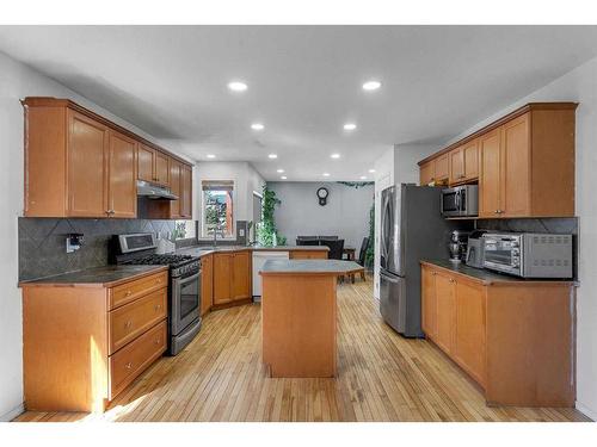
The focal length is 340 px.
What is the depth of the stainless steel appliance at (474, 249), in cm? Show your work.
Opposite edges: (476, 230), (473, 267)
Real size ~ 36.4 cm
Size in the image = sqrt((476 - 473)**2 + (267 - 230)**2) = 37 px
Depth = focal length * real size / size in the image = 340 * 36.4 / 37 = 334.5 cm
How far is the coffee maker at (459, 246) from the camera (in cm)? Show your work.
Opposite edges: (461, 230), (456, 261)
Real size ~ 35.1 cm
Size in the image = sqrt((461 - 456)**2 + (261 - 230)**2) = 31 px
Depth = focal length * real size / size in the image = 340 * 35.1 / 31 = 385.0 cm
